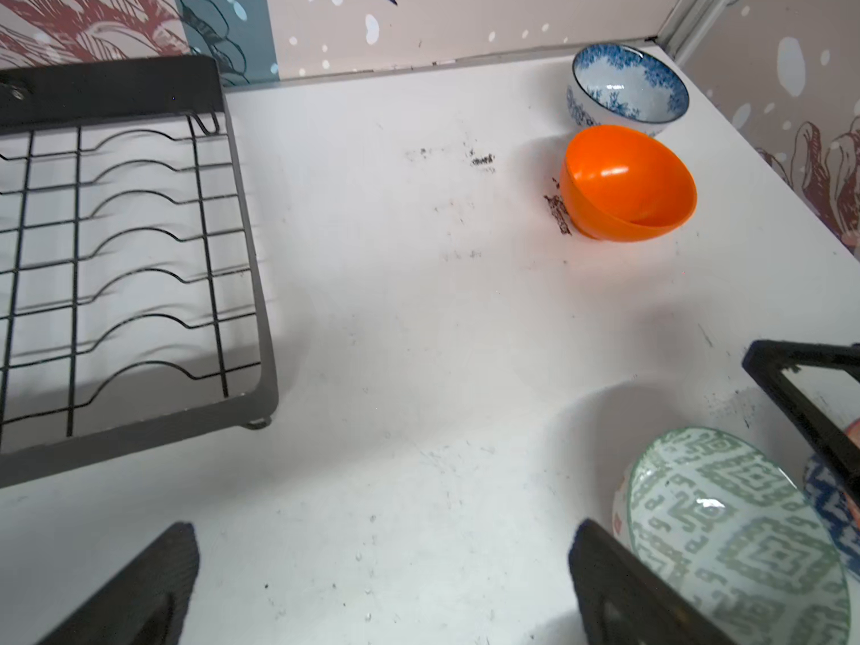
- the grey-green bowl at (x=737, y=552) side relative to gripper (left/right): Right
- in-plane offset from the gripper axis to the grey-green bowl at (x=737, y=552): Right 22.2 cm and down 14.2 cm
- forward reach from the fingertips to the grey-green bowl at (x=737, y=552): 8.9 cm
